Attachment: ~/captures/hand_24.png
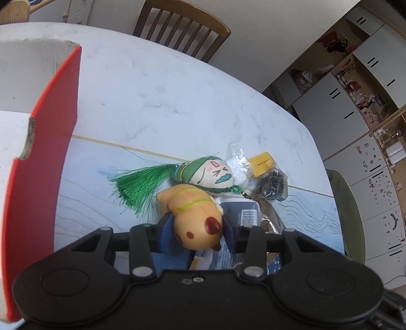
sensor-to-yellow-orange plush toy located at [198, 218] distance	14 cm.
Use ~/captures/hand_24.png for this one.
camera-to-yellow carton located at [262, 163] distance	29 cm.
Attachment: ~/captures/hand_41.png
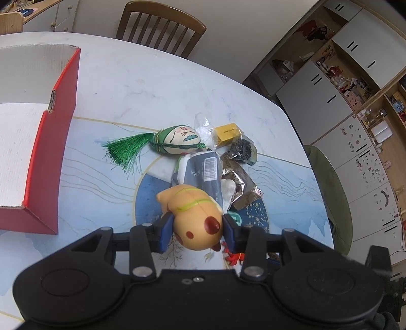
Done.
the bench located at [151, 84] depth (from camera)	36 cm.
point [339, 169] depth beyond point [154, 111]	127 cm.
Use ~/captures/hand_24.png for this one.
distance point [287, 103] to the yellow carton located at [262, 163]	263 cm.
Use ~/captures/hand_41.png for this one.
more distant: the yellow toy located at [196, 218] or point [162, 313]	The yellow toy located at [196, 218].
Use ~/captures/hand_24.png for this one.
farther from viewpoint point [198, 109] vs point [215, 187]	Point [198, 109].
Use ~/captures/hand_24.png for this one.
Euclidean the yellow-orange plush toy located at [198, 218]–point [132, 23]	109 cm.
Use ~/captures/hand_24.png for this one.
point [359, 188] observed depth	139 cm.
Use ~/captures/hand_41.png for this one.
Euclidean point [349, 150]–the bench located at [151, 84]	201 cm.
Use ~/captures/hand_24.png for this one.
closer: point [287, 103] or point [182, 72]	Point [182, 72].
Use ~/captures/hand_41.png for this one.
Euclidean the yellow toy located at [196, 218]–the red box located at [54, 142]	16 cm.
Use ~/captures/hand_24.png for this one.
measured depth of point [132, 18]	70 cm.
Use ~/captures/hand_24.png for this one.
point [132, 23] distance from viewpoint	73 cm.
